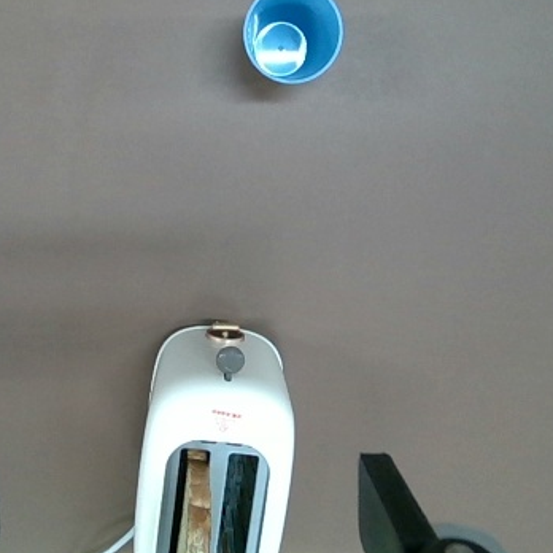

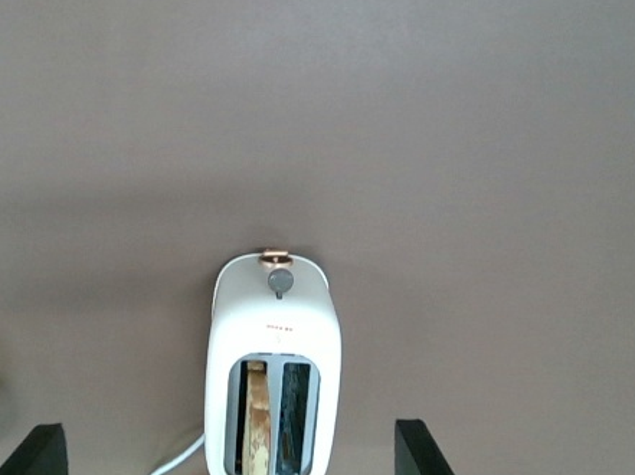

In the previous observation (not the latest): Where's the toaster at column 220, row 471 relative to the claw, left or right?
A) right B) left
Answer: A)
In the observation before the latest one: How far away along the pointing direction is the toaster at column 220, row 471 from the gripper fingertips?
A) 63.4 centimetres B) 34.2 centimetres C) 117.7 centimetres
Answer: B)
